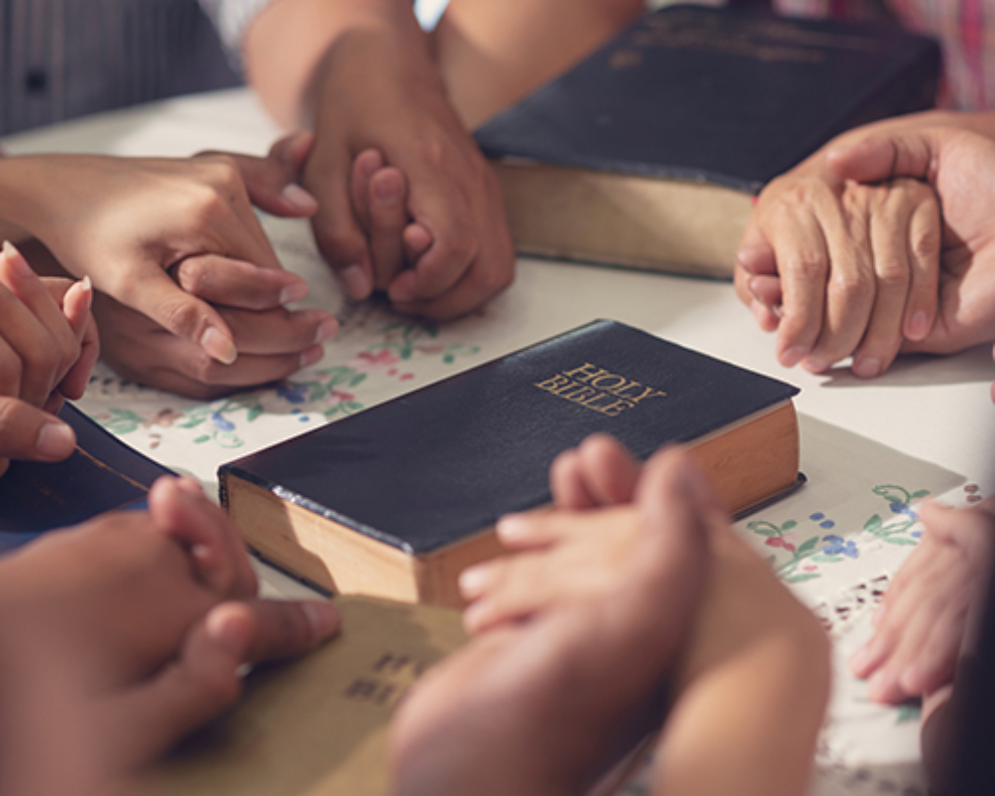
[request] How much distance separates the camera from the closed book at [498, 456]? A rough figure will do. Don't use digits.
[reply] Fifty-four centimetres
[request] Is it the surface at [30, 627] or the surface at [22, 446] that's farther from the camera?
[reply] The surface at [22, 446]
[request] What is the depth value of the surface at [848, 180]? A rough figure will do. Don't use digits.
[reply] Sixty-eight centimetres
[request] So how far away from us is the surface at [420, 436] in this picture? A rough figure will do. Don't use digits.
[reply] Fifty-five centimetres
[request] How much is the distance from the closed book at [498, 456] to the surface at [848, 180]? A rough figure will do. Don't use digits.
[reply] Twenty-four centimetres
